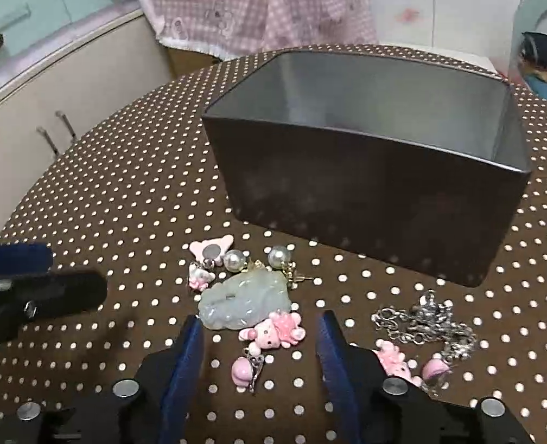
Input: Tell me the distance from the viewpoint to the pale green jade pendant. Don't guess: give "None" if it isn't shown.
Output: 5.8 inches.
